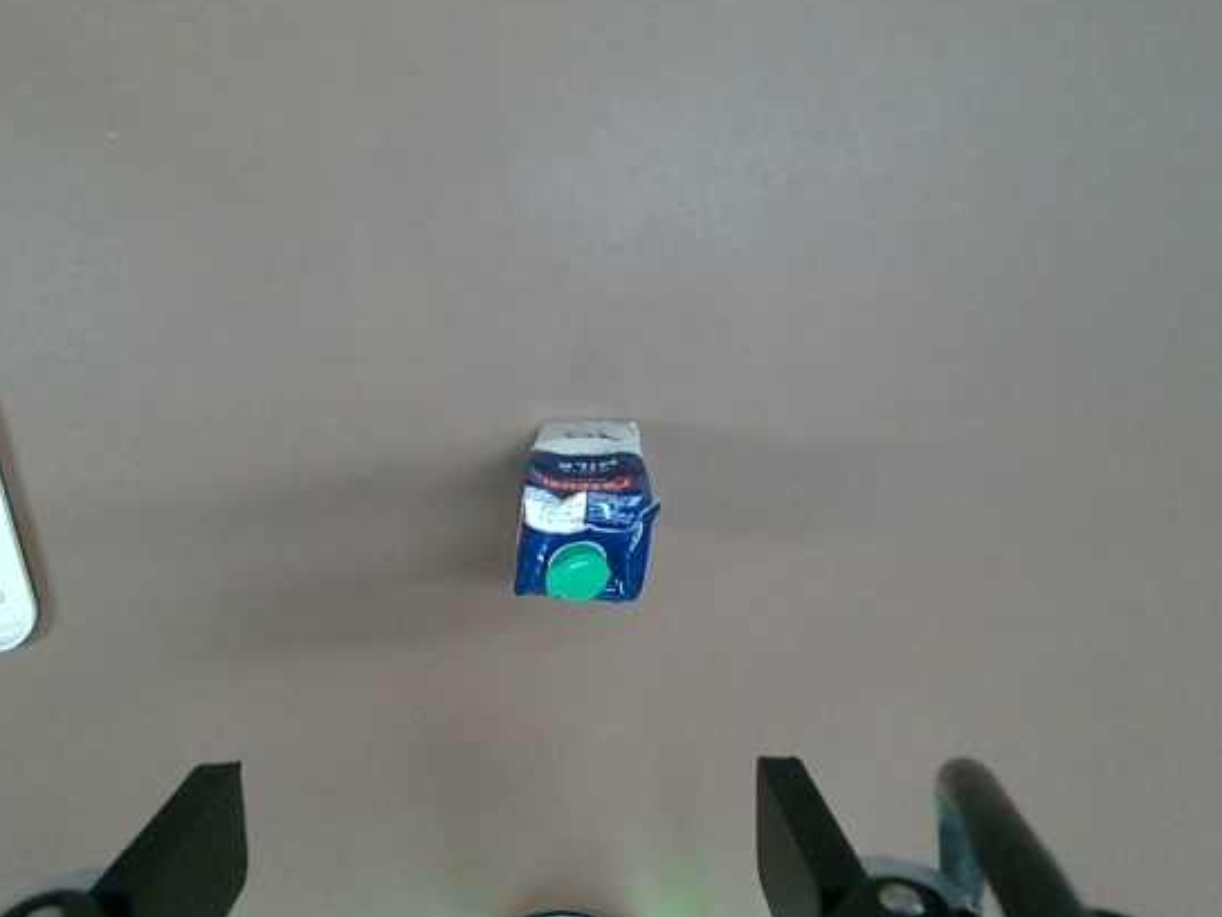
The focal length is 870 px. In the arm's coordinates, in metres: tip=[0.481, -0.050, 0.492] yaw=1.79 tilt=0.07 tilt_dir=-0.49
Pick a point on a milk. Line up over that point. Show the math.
Milk: at (587, 522)
Going straight down, the gripper lands at: (565, 444)
Gap right in the picture ≈ 0.014 m
Gap up in the picture ≈ -0.026 m
Picture right, in the arm's axes = (cos(yaw), sin(yaw)) = (cos(1.79), sin(1.79)) = (-0.217, 0.976)
Picture up, in the arm's axes = (-sin(yaw), cos(yaw)) = (-0.976, -0.217)
Move = gap right × picture right + gap up × picture up = 0.014 × (-0.217, 0.976) + (-0.026) × (-0.976, -0.217) = (0.022, 0.019) m
New position = tip + move = (0.481, -0.050) + (0.022, 0.019) = (0.503, -0.031) m
Distance to move = √(0.022² + 0.019²) = 0.029 m
Lined up already (within 0.02 m)? 0.029 ≥ 0.02, so no
